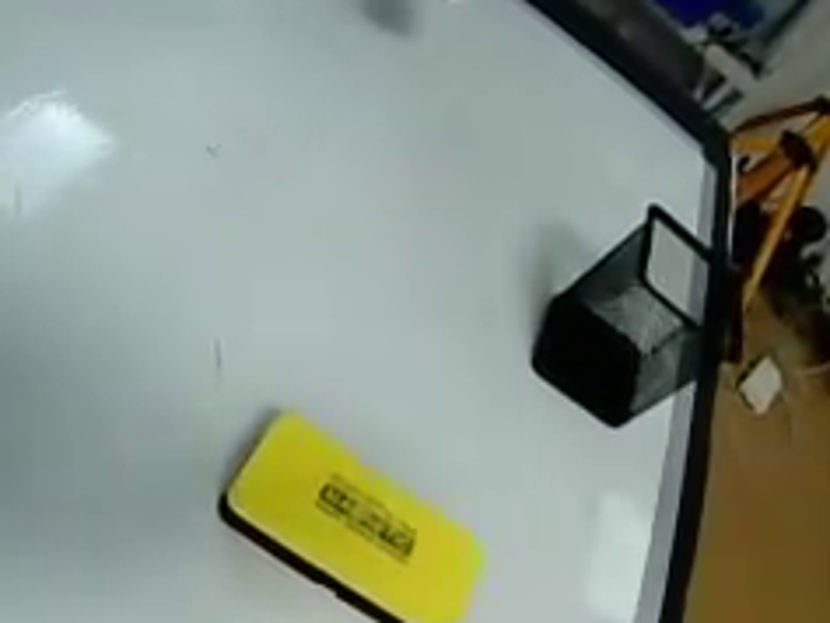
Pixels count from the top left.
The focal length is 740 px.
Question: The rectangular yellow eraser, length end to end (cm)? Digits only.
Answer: 10.9

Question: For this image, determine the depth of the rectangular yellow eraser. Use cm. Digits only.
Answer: 28.5

